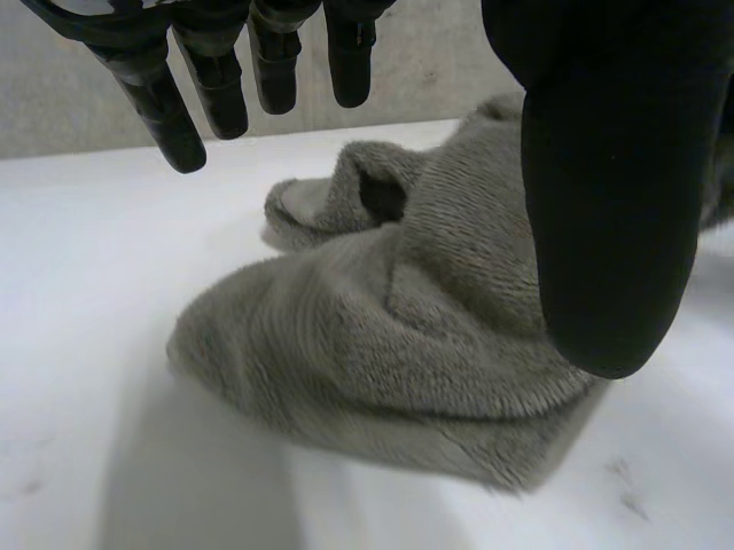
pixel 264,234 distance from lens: 37.6 cm
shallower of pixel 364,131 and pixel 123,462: pixel 123,462
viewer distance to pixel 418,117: 77.8 cm
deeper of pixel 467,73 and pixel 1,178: pixel 467,73
